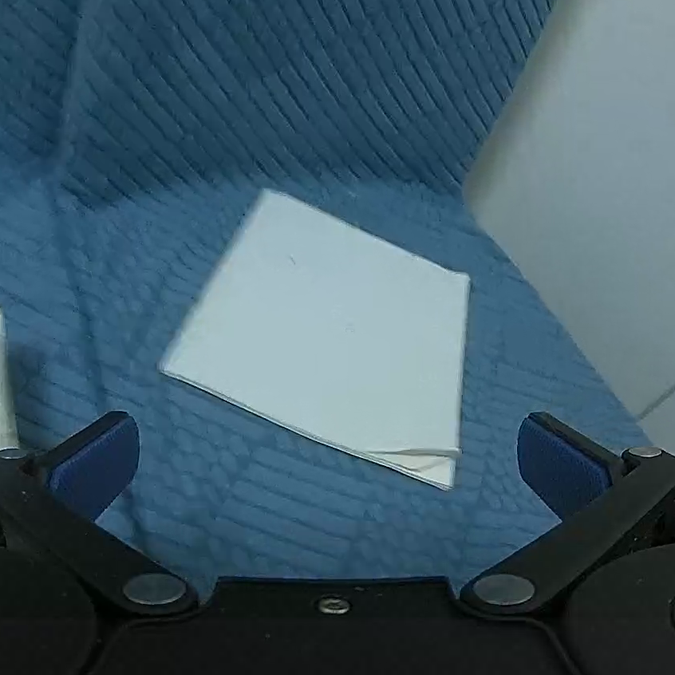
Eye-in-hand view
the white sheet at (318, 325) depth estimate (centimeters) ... 36.6
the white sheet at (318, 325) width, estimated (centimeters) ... 17.1
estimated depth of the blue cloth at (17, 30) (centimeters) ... 30.1
